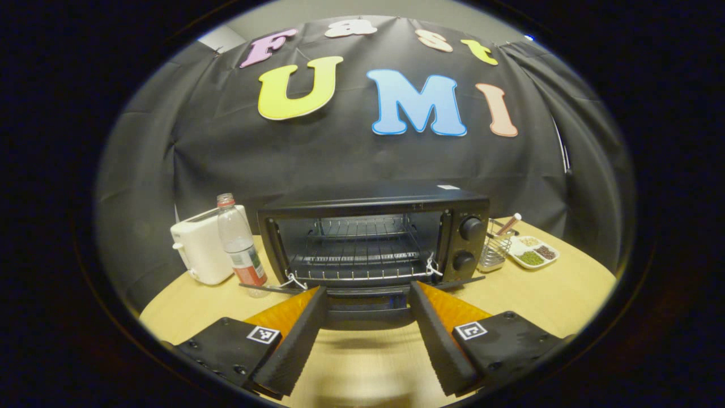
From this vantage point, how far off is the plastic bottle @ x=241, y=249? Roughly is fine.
0.27 metres

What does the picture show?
A fisheye view shows a gripper in front of an open black toaster oven on a light wooden table, with other kitchen items around it and colorful letters on a black backdrop.

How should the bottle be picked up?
Grip it gently around the middle and keep it upright so it doesn't get crushed or tip over.

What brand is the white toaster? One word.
Unknown

